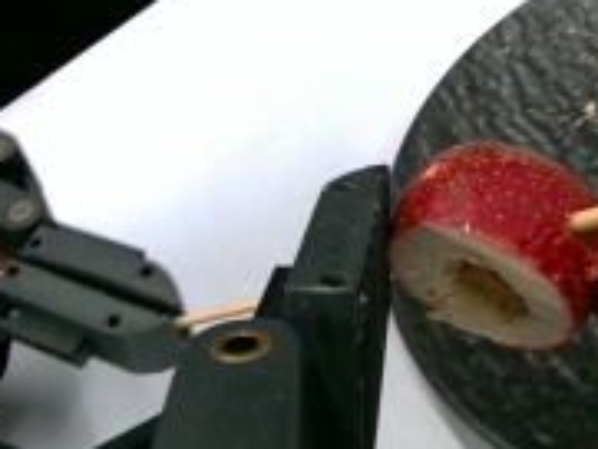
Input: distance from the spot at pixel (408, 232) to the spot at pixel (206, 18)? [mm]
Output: Approx. 405 millimetres
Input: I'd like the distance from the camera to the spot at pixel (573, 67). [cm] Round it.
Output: Approx. 24 centimetres
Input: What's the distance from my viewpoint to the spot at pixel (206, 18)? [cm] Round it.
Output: Approx. 47 centimetres
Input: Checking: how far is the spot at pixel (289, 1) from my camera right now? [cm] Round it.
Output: Approx. 43 centimetres
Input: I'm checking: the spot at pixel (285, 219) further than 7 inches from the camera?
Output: Yes
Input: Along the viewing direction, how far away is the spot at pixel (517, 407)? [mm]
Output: Approx. 177 millimetres
